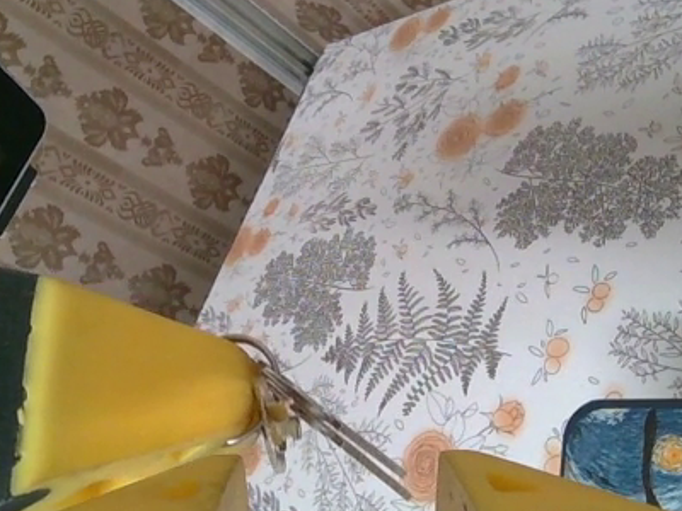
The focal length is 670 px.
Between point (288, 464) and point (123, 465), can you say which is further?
point (288, 464)

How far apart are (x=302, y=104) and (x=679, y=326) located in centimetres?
50.1

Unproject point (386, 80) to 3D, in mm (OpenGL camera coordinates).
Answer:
(42, 162, -612)

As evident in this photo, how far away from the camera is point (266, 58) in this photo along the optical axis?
0.791 metres

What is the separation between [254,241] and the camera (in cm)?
66.0

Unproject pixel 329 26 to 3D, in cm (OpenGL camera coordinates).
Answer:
(-1.3, 25.9, -74.0)

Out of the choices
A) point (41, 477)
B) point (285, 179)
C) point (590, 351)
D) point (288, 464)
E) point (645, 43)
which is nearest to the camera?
point (41, 477)

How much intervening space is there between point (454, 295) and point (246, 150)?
0.439 metres

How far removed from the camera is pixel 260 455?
19.59 inches

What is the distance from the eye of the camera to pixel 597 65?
0.420 m

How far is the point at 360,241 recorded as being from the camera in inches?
20.73

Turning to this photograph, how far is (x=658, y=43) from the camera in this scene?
0.392m

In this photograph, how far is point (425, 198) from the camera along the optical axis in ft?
1.610

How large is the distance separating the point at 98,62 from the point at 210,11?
0.141 metres

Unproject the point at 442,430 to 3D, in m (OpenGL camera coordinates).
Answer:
(0.057, -0.099, -0.383)

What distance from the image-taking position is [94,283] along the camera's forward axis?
0.693 m

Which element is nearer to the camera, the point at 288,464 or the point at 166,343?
the point at 166,343

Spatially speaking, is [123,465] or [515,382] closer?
[123,465]

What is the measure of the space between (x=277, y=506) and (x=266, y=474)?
0.097ft

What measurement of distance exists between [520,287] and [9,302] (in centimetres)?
32.0

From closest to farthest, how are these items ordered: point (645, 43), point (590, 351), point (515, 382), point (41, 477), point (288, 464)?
point (41, 477), point (590, 351), point (515, 382), point (645, 43), point (288, 464)

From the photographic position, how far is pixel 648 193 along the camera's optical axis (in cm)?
35.1

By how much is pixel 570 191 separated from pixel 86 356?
1.116 feet
